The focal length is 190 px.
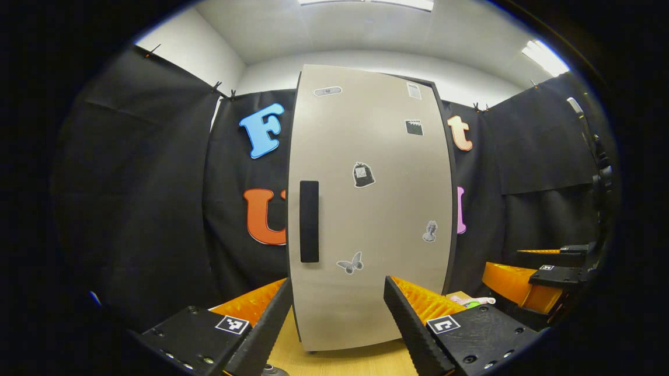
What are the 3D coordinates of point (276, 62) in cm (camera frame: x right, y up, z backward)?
(-46.9, 114.1, -111.2)

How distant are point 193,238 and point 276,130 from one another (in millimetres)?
748

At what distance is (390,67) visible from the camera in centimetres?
105.3

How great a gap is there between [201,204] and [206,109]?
1.951ft

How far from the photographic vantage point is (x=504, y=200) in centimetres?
74.7

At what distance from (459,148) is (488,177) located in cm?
25.4

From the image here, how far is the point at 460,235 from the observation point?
0.738 m

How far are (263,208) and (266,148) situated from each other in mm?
343

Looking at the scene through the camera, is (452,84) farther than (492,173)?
Yes

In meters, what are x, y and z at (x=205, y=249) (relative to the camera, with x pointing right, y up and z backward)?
(-0.662, -0.337, -0.738)

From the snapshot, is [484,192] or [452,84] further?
[452,84]

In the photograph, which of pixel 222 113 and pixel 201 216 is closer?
pixel 201 216

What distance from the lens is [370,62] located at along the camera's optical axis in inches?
43.92

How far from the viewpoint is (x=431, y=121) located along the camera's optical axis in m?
0.375

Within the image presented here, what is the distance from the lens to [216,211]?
2.614 ft

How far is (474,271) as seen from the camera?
27.89 inches

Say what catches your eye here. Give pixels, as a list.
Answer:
- butterfly sticker (352, 264)
- wooden worktop (345, 374)

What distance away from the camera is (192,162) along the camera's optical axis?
0.721m
